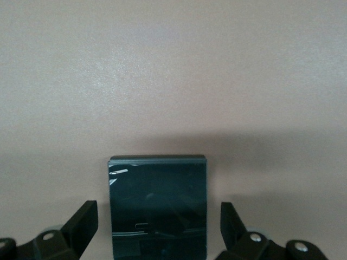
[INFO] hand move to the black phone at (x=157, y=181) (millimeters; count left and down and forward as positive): 2, -24, -8
